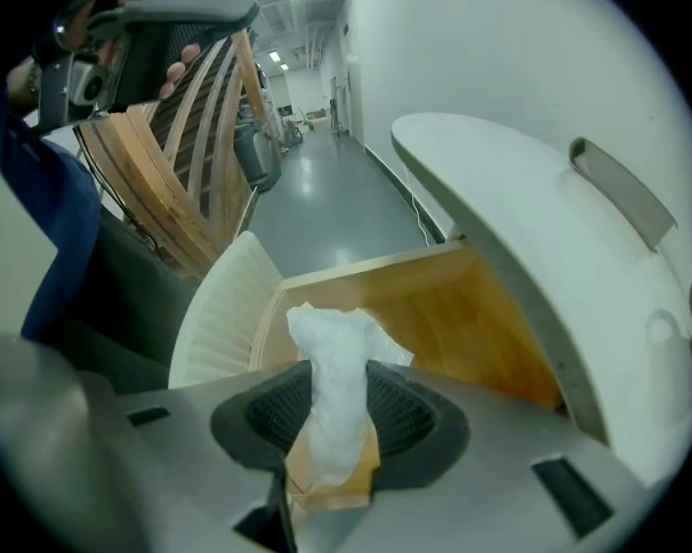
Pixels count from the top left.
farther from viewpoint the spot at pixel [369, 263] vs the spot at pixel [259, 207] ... spot at pixel [259, 207]
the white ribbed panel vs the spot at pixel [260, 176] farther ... spot at pixel [260, 176]
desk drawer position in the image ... [465, 321]
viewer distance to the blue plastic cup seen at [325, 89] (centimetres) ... No blue plastic cup in this image
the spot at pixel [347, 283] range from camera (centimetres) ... 20.8
